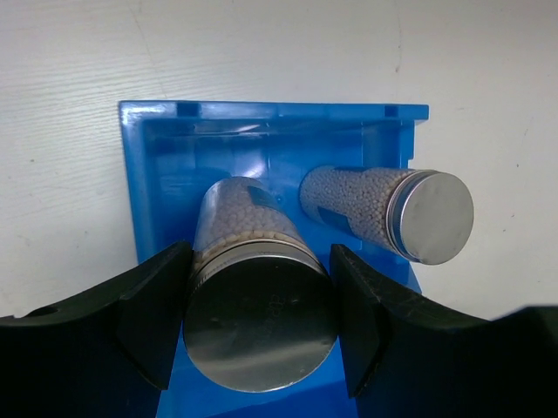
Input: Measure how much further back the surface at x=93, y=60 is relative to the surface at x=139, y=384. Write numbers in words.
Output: Seventeen centimetres
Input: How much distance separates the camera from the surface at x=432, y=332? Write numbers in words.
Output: Five centimetres
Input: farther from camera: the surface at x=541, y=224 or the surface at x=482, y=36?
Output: The surface at x=541, y=224
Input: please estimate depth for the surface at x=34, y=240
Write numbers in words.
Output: Twenty-seven centimetres
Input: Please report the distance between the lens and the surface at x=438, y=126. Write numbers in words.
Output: Thirty-eight centimetres
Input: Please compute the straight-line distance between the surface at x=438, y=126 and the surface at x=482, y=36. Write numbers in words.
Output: Twelve centimetres
